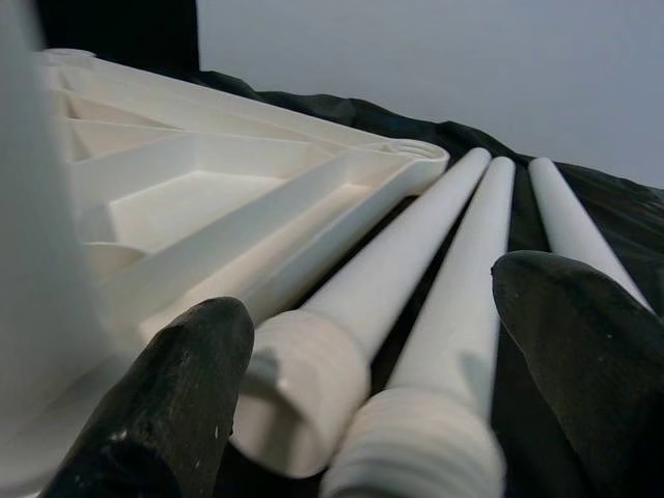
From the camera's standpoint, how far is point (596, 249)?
258 millimetres

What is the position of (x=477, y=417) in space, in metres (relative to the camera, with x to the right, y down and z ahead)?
(0.041, 0.050, 0.117)

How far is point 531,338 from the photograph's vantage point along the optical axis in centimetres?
8.5

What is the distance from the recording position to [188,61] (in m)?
0.724

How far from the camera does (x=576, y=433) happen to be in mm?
71

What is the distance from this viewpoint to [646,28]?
0.472 metres

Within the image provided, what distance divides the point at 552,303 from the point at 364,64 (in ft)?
1.941

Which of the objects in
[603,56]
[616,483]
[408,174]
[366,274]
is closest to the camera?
[616,483]

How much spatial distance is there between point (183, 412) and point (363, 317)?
0.092 m

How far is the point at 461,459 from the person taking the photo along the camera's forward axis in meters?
0.103

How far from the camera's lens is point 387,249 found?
19.0 centimetres

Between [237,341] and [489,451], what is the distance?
73 mm

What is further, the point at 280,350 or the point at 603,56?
the point at 603,56

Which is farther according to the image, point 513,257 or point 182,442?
point 513,257

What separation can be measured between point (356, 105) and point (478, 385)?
42.2cm

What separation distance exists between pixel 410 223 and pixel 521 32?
43.7cm

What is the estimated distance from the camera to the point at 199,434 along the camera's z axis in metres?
0.070

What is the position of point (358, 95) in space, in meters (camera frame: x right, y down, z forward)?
(0.038, -0.214, 0.626)

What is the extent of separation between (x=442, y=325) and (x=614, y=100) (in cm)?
50.3

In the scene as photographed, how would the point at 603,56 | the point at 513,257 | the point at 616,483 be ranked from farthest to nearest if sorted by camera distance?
the point at 603,56 > the point at 513,257 > the point at 616,483

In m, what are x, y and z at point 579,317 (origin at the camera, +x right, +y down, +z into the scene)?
(0.042, 0.013, 0.071)

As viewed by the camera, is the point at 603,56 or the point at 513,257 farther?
the point at 603,56

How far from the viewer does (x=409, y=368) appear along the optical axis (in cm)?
13.7
